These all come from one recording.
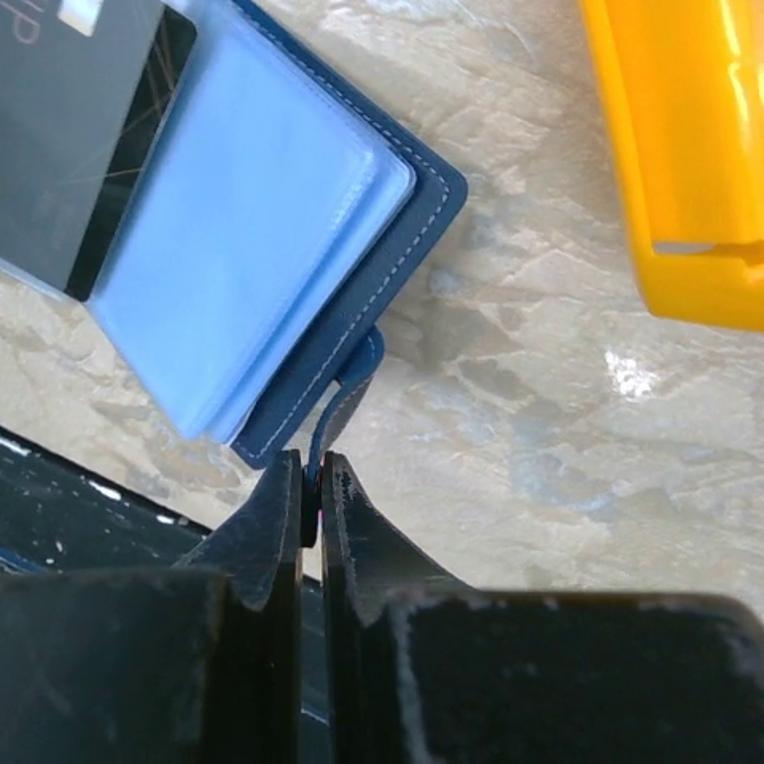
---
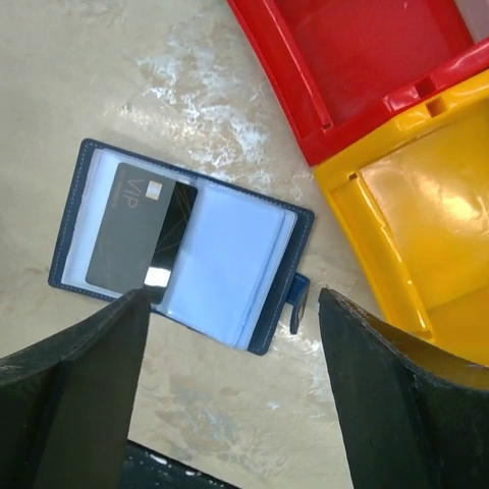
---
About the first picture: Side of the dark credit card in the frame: left.
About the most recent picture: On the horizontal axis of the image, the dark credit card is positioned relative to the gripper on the left.
